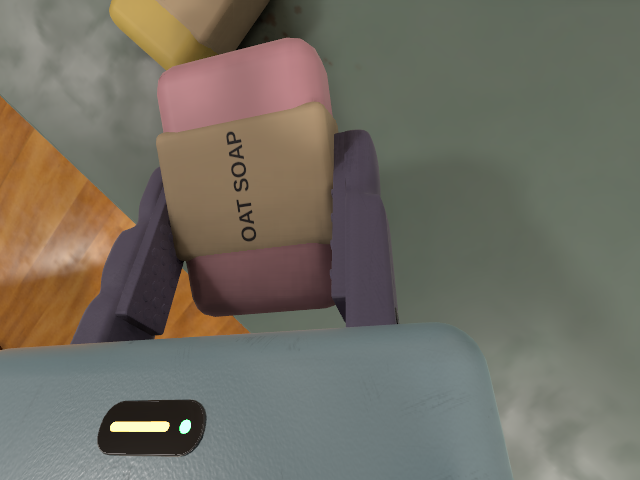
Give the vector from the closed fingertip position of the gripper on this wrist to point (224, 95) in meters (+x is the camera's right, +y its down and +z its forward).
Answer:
(-0.032, -0.013, -0.014)

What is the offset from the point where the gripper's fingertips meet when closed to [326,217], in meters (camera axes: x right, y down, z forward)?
(-0.004, 0.022, -0.016)

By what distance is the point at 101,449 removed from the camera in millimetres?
57

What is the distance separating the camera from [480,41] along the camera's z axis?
0.520ft

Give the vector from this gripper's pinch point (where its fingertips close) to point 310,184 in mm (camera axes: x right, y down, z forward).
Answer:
(-8, 13, -16)

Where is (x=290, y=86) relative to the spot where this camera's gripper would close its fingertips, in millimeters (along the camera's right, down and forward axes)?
(-13, -14, -18)

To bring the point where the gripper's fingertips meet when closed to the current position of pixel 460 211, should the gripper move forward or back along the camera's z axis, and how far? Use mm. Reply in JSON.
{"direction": "forward", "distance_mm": 53}

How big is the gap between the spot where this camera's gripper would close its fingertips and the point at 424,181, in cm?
7.0

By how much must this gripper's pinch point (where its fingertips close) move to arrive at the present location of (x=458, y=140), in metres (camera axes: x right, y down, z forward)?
(0.058, -0.018, 0.050)

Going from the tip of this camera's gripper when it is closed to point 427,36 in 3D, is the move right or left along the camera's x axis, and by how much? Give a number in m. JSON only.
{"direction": "right", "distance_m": 0.043}

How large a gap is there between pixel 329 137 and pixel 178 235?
5.4 cm

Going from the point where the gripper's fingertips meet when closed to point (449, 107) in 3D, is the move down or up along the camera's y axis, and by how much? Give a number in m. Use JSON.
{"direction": "up", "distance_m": 0.033}

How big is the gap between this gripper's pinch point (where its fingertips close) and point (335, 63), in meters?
0.080

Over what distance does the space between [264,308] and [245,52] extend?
0.243ft

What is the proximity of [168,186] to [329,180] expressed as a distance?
0.161ft

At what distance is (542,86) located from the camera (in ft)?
0.511

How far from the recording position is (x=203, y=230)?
107mm

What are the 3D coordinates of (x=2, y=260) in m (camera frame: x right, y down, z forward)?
(-1.117, 0.072, 1.263)

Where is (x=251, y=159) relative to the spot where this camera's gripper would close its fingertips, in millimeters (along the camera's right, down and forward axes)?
(-25, 5, -14)

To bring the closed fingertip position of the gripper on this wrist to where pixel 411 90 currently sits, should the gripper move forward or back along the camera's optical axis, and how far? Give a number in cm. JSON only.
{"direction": "forward", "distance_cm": 5.1}
